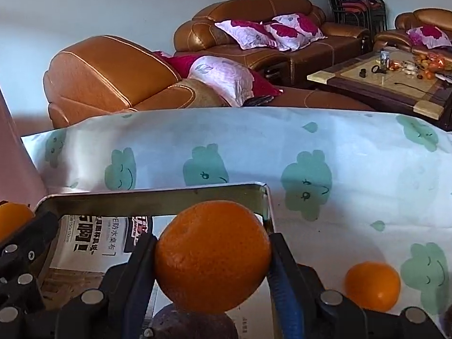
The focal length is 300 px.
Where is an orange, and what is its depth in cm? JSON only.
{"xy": [212, 253], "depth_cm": 9.4}
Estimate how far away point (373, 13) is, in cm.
305.8
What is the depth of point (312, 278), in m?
0.081
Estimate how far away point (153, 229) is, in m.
0.250
